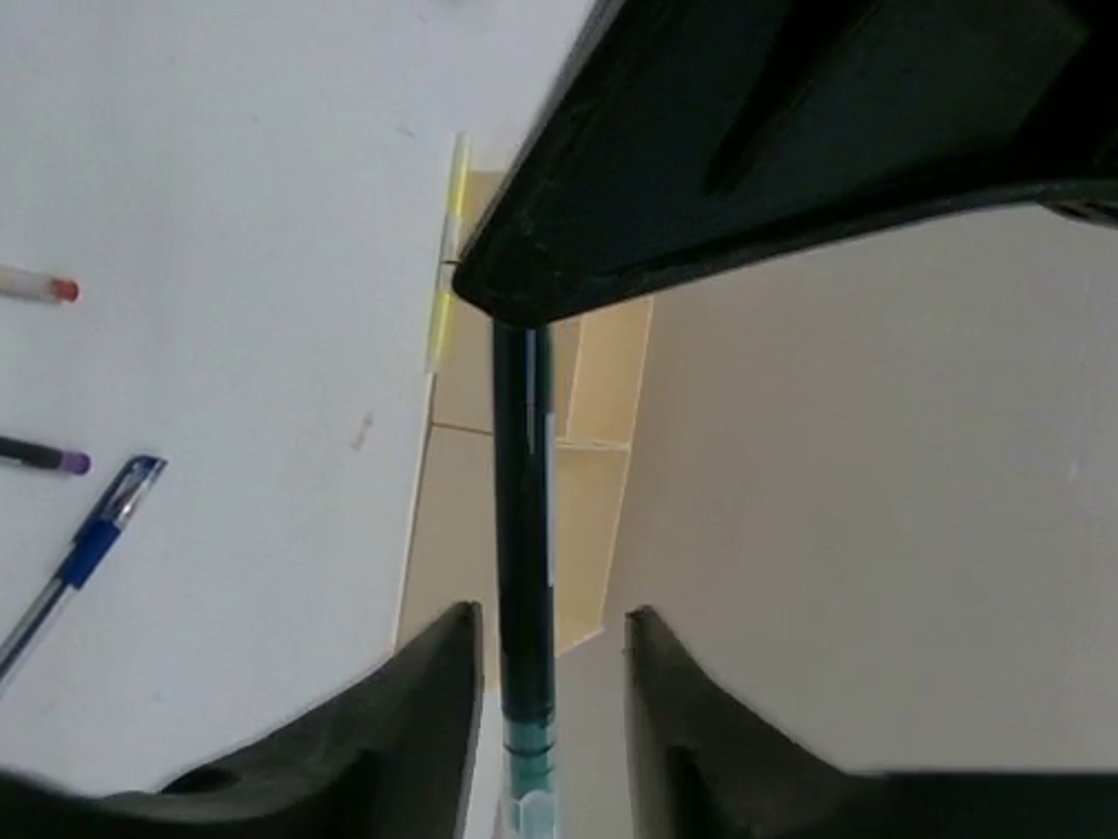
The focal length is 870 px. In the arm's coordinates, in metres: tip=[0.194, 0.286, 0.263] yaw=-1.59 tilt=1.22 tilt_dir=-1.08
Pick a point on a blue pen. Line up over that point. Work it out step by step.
Blue pen: pixel (100, 532)
Going straight down, the gripper lands at: (545, 620)
Error right in the image ≈ 0.103 m (measured in the arm's xy plane; from this camera angle, the point appears left of the landing spot)
Error up in the image ≈ -0.070 m (measured in the arm's xy plane; from this camera angle, the point appears above the landing spot)
Image right, in the arm's axes = (cos(yaw), sin(yaw)) = (cos(-1.59), sin(-1.59)) = (-0.019, -1.000)
Image up, in the arm's axes = (-sin(yaw), cos(yaw)) = (1.000, -0.019)
Move = error right × image right + error up × image up = 0.103 × (-0.019, -1.000) + (-0.070) × (1.000, -0.019) = (-0.072, -0.102) m
Goal = tip + move = (0.194, 0.286) + (-0.072, -0.102) = (0.122, 0.184) m
Length of the move = √((-0.072)² + (-0.102)²) = 0.125 m
Lined up before moving (within 0.02 m)? 0.125 ≥ 0.02, so no
